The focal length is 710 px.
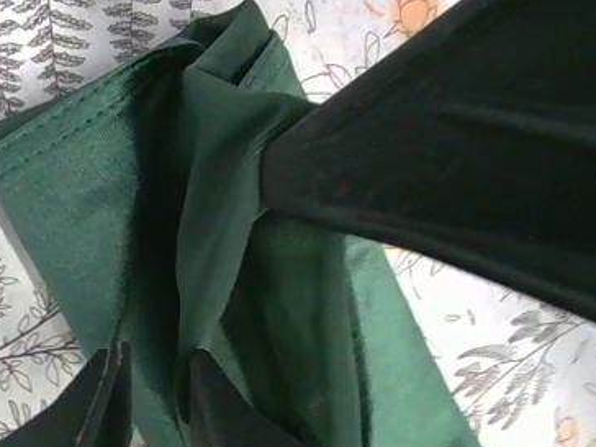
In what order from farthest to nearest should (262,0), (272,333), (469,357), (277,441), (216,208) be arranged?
(469,357) > (262,0) > (272,333) > (216,208) > (277,441)

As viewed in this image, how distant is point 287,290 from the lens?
0.591 ft

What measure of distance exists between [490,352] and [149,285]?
138mm

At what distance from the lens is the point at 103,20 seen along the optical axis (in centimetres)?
17.5

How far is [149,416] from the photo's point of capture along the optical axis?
171 millimetres

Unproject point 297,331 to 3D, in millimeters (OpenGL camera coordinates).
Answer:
(-1, -28, -182)

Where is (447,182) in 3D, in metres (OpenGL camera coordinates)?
(0.022, 0.006, -0.116)

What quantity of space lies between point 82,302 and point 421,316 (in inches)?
4.67

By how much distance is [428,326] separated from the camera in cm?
24.0

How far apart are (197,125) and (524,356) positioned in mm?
166

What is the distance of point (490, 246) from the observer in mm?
114

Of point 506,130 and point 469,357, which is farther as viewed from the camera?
point 469,357

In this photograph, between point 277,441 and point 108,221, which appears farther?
point 108,221

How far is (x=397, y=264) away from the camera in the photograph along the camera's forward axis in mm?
232

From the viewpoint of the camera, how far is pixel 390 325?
0.714ft

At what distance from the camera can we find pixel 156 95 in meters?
0.17

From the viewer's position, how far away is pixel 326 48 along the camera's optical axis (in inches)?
8.55

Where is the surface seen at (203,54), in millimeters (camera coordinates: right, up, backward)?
(-23, 41, -173)

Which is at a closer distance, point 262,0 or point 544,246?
point 544,246

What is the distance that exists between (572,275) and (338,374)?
9.0cm

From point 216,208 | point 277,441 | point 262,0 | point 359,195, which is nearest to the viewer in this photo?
point 277,441

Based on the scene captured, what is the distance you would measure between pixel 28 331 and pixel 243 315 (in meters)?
0.05
